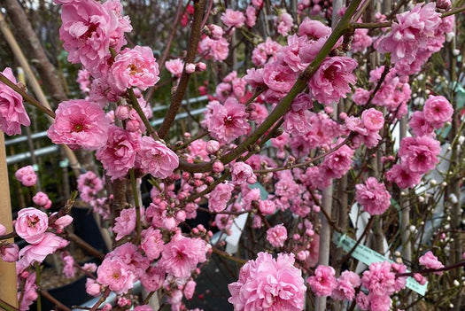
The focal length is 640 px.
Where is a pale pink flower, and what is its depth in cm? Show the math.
Pixel: (80, 125)
Edges: (53, 123), (108, 127)
Apparent size = sqrt((108 - 53)**2 + (127 - 123)**2) = 55 px
Actual size ~ 4.0 cm
Depth = focal length * actual size / apparent size = 640 * 4.0 / 55 = 46.5 cm
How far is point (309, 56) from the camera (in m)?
0.48
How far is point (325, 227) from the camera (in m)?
0.72
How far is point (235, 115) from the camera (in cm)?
52.6
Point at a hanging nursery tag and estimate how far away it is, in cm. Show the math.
Pixel: (372, 258)
Edges: (334, 235), (425, 291)
Apparent size = sqrt((425 - 334)**2 + (291 - 235)**2) = 107 px
Actual size ~ 12.0 cm
Depth = focal length * actual size / apparent size = 640 * 12.0 / 107 = 71.8 cm
